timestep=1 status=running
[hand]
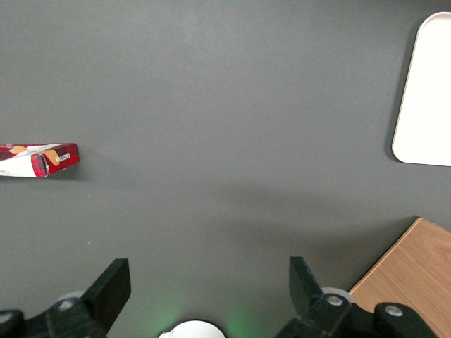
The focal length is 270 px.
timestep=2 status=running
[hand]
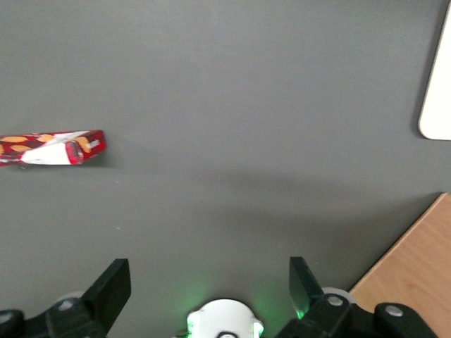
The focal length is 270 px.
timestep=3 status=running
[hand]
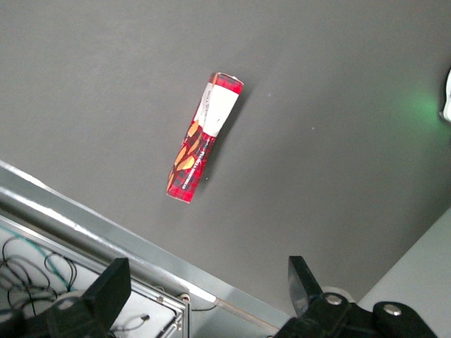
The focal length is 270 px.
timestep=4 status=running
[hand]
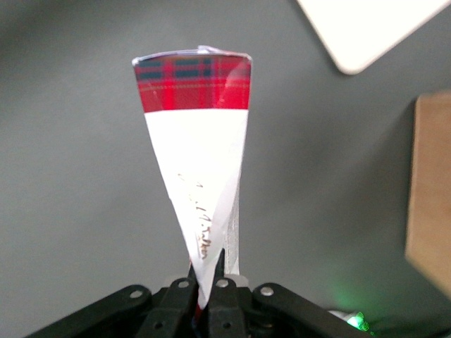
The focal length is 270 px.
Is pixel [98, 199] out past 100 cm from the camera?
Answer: No
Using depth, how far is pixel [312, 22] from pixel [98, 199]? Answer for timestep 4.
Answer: I'd say 51.2 cm.
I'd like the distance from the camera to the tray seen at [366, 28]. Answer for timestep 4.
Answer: The tray seen at [366, 28] sits about 47.1 cm away.
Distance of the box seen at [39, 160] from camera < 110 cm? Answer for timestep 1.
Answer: Yes
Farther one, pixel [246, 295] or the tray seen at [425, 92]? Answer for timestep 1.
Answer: Pixel [246, 295] is the farther one.
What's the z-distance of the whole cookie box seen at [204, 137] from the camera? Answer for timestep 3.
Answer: Close to 41.0 cm.
